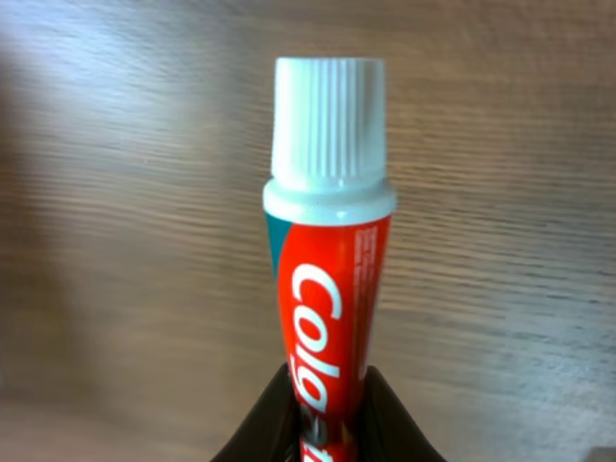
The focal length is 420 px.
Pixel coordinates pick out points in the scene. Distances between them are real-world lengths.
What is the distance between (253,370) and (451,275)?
0.097 meters

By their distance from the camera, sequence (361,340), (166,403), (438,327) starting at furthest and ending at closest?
(166,403) > (438,327) > (361,340)

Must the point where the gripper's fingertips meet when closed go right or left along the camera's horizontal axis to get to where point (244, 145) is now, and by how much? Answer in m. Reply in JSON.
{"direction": "left", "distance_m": 0.029}

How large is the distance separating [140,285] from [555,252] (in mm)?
165

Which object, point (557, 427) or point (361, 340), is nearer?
point (361, 340)

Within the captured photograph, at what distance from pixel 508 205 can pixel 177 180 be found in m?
0.121

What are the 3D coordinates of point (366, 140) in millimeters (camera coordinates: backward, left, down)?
(-62, -9, -14)

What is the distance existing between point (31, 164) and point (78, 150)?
2.5cm

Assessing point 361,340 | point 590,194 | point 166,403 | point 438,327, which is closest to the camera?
point 361,340

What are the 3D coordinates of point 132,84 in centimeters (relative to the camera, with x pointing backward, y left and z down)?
(-15.3, 6.3, -5.3)

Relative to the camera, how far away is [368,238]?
6.3 centimetres

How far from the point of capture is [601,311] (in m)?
0.142

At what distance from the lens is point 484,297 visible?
0.150 metres

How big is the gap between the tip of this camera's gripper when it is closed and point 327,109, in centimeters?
6.3

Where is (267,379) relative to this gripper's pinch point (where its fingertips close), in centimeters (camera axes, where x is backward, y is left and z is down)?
(-9.3, 2.4, 3.2)

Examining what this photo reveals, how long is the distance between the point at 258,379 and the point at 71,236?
0.333 ft

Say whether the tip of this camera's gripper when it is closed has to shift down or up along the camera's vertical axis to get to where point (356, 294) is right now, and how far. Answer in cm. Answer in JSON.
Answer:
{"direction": "up", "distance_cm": 2.4}

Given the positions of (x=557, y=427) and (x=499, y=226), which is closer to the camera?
(x=499, y=226)

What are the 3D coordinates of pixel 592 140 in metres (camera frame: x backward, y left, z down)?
(-0.124, -0.089, -0.028)

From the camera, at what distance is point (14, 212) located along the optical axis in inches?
7.35

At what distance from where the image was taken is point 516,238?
140 millimetres

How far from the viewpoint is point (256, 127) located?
148mm

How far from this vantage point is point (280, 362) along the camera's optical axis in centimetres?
18.2

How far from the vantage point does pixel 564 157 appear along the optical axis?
5.02 inches

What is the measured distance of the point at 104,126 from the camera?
16.2cm

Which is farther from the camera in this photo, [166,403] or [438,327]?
[166,403]

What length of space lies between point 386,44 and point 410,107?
21 millimetres
